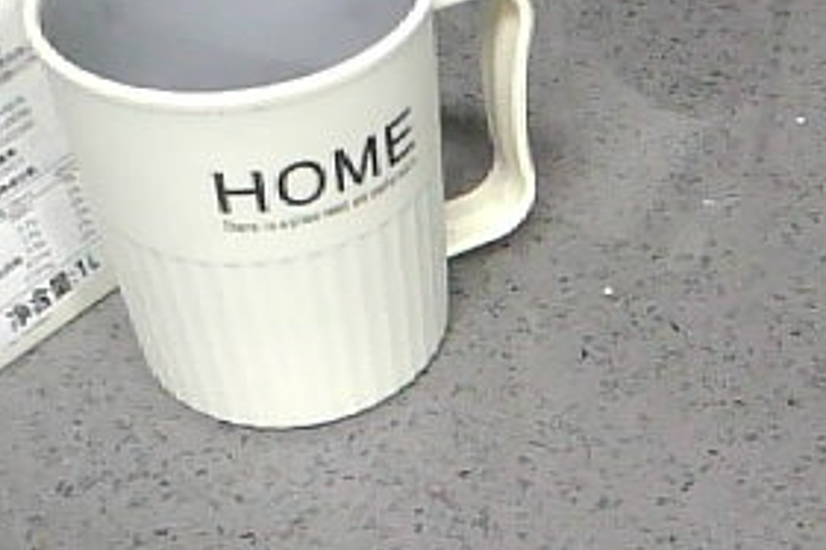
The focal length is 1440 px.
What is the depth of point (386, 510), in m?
0.33
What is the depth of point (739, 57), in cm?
46.2
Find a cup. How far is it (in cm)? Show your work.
Position in the image: (236, 39)
Opposite edges: (95, 216), (524, 62)
Size in pixels = sqrt((524 - 95)^2 + (216 - 62)^2) = 456 px
True size ≈ 11.0 cm
Depth = focal length * true size / size in pixels = 1440 * 11.0 / 456 = 34.7 cm
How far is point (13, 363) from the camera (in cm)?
35.8
